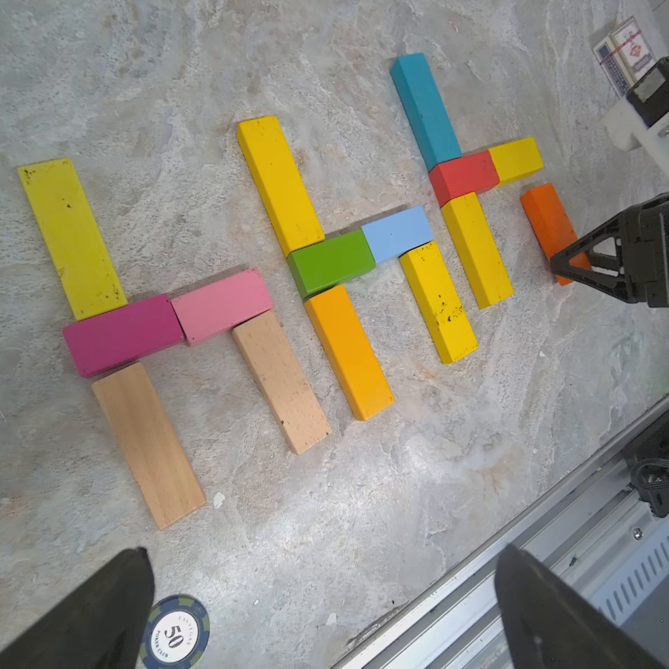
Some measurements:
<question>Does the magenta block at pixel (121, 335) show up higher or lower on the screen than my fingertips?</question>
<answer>Higher.</answer>
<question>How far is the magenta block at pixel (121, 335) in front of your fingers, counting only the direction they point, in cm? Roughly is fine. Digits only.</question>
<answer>14</answer>
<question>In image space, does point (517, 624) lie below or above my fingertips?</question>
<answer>Below.</answer>
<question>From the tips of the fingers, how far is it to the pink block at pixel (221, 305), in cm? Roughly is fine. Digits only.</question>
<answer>18</answer>
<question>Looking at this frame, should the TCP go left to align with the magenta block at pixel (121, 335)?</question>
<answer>Yes.</answer>
